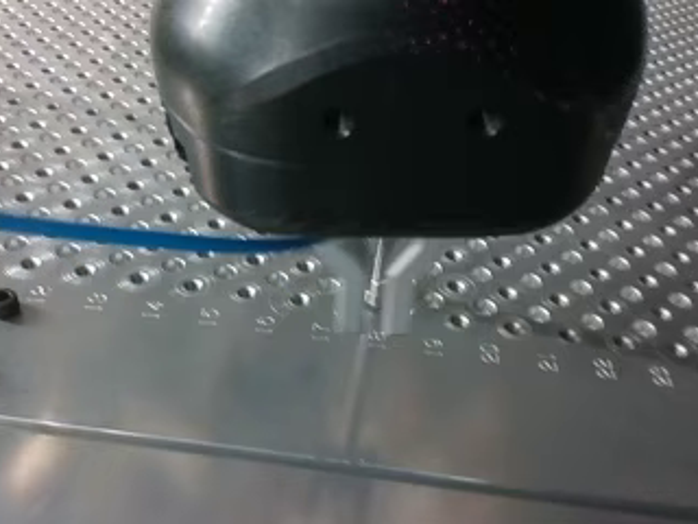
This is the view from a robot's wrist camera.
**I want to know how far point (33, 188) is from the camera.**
Looks like 0.278 m.

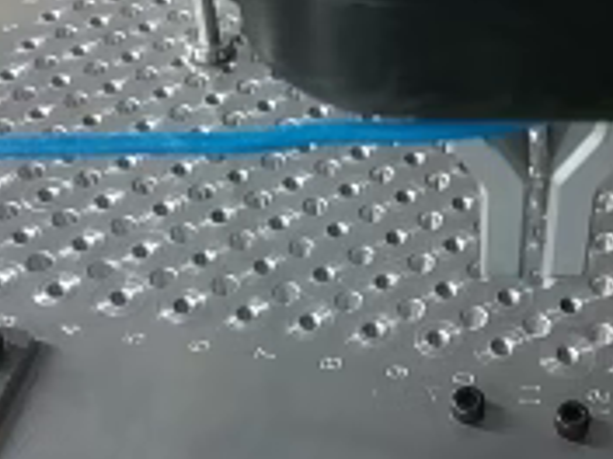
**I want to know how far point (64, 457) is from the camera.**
Looks like 0.306 m.

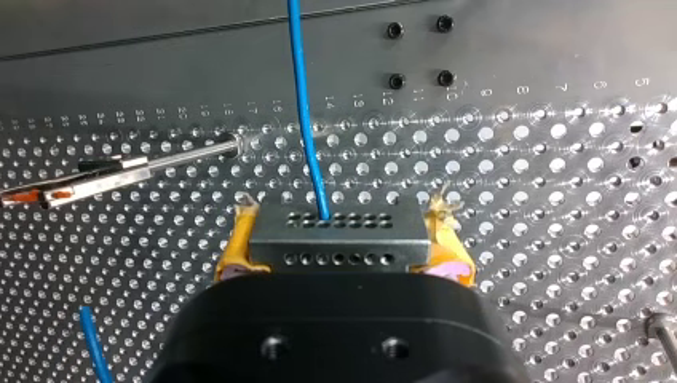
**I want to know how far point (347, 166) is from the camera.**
Looks like 0.330 m.

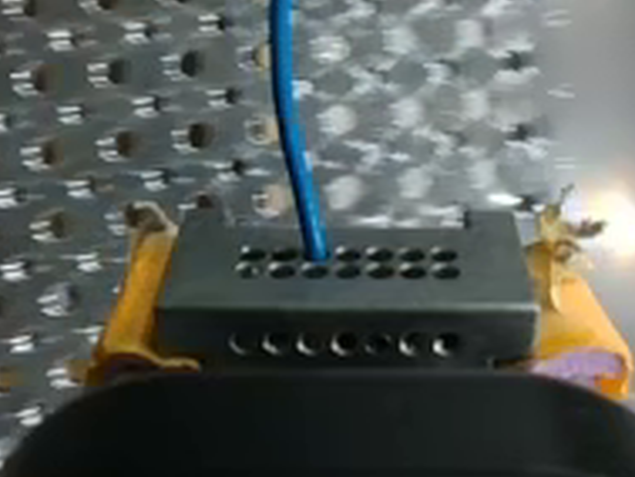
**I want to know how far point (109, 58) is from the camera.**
Looks like 0.273 m.

